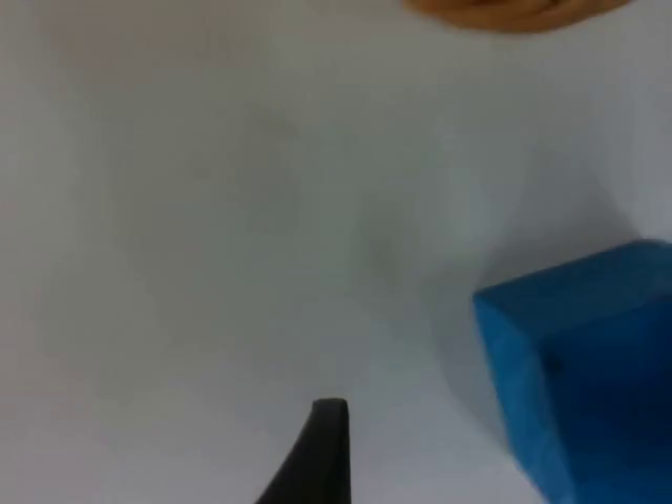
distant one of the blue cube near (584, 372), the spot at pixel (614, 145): The spot at pixel (614, 145)
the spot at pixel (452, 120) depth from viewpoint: 168 millimeters
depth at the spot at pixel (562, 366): 138 millimeters
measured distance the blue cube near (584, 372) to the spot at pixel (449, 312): 44 millimeters
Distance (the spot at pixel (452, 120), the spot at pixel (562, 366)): 69 millimeters
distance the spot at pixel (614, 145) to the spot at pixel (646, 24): 32 millimeters
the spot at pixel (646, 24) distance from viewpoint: 168 millimeters
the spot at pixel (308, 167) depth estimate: 167 millimeters
